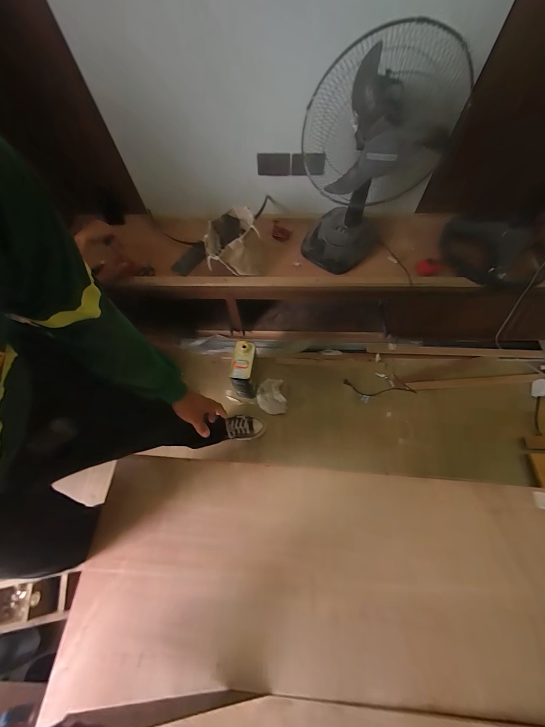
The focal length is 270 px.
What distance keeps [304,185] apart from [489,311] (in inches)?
35.04

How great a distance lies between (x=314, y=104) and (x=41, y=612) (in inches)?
65.39

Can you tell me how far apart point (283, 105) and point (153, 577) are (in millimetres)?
1333

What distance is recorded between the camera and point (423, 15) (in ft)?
1.670

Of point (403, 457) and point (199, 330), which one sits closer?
point (403, 457)

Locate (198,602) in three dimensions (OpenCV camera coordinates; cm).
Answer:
(-16.9, 54.5, 61.8)

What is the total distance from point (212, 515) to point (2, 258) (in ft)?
2.192

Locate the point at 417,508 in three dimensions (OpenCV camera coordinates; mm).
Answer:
(374, 374, 702)

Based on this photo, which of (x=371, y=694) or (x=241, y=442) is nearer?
(x=371, y=694)

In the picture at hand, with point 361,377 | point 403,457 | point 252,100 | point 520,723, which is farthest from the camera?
point 361,377

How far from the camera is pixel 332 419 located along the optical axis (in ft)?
4.023

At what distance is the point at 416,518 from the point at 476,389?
0.785 metres

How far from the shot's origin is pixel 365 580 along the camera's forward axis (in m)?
0.627

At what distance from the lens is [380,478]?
739mm

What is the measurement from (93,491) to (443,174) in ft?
7.177

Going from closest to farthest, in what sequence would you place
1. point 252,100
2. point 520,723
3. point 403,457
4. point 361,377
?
point 520,723 → point 252,100 → point 403,457 → point 361,377

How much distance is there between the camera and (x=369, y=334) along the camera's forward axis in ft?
4.308

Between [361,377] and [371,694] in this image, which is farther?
[361,377]

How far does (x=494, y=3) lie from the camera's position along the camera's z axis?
641 millimetres

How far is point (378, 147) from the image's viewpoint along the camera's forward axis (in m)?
0.684

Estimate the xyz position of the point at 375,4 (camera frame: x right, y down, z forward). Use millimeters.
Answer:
(165, -575, 434)

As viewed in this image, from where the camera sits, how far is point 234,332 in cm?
135.3

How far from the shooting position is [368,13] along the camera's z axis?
45.3cm
